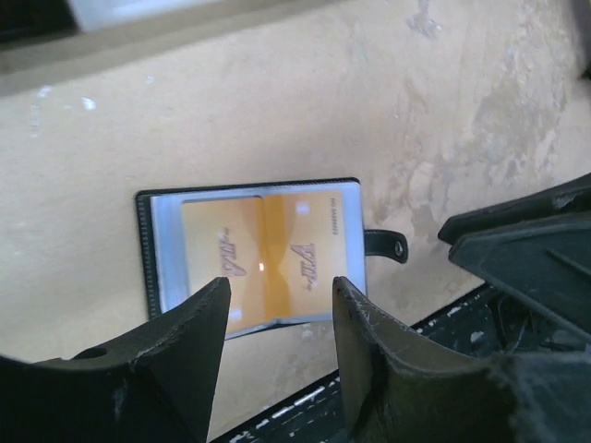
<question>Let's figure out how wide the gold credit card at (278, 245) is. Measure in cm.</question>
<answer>10.8 cm</answer>
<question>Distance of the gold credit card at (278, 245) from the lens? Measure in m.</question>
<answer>0.247 m</answer>
